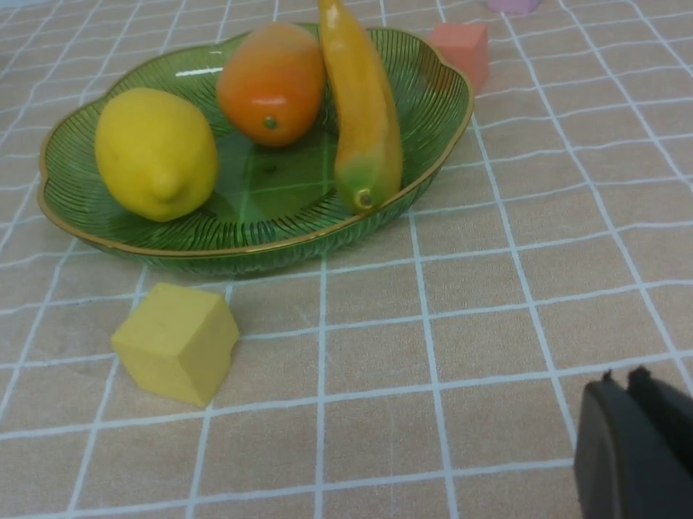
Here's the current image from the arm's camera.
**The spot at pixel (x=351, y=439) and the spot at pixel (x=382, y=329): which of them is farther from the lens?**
the spot at pixel (x=382, y=329)

